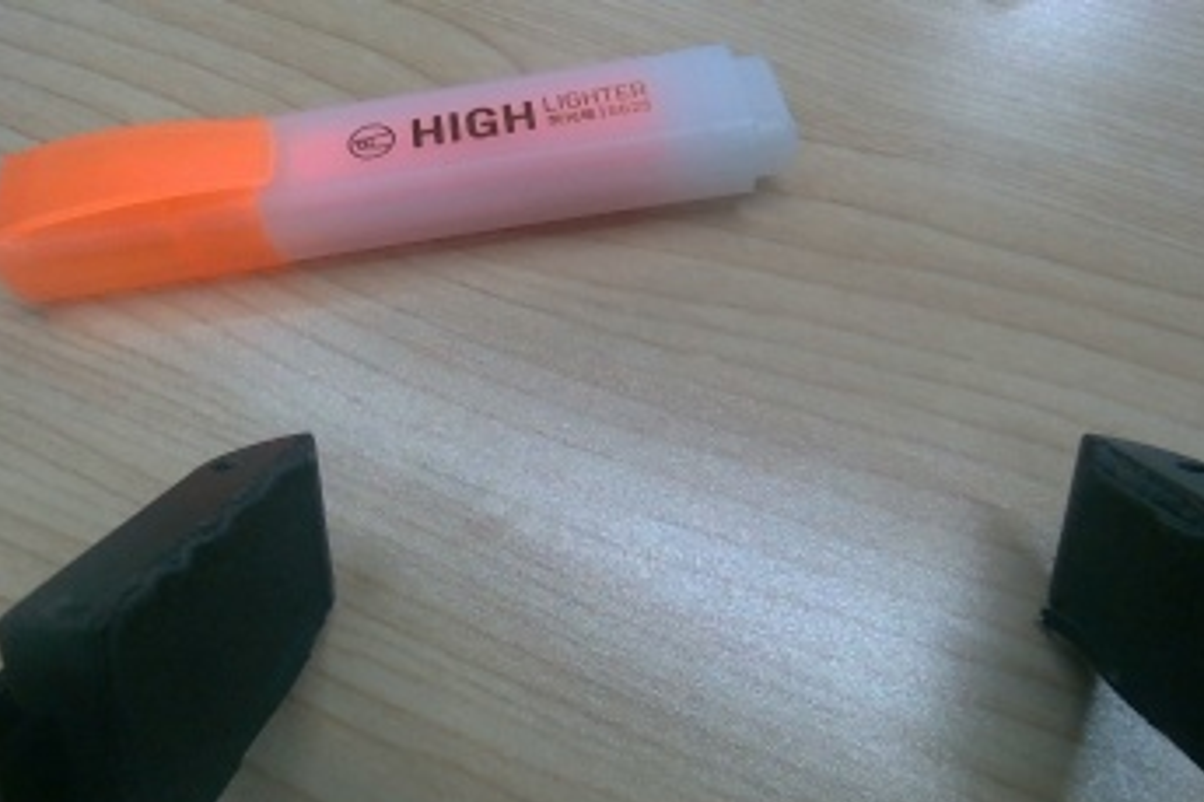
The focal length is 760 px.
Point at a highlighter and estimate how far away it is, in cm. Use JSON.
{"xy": [390, 166], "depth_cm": 11.3}
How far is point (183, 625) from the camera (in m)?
0.061
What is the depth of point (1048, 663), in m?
0.095
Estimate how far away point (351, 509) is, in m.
0.104
